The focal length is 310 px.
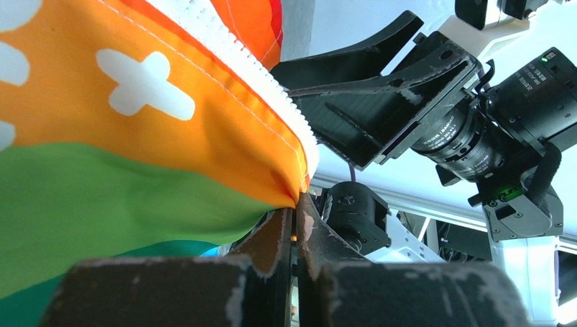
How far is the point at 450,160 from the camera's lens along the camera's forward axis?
0.255 meters

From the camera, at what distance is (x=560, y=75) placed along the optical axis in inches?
8.19

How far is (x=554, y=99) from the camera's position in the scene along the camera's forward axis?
0.698ft

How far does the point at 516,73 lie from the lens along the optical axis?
0.763 ft

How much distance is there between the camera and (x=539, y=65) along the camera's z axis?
218 millimetres

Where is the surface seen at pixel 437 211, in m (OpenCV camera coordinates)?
(0.348, 0.112, 0.712)

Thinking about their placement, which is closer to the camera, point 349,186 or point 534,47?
point 349,186

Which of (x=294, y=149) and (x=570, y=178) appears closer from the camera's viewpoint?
(x=294, y=149)

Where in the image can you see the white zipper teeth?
[227,47]

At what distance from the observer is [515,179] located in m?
0.255

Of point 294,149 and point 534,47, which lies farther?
point 534,47

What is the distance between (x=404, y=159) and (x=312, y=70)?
0.495m

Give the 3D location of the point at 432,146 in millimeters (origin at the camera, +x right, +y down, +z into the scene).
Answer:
(114, -13, 241)

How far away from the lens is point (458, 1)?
215mm

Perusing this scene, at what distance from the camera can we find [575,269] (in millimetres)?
2076

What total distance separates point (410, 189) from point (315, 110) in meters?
0.581

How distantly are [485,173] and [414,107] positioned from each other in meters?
0.123

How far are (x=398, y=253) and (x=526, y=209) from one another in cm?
14.6
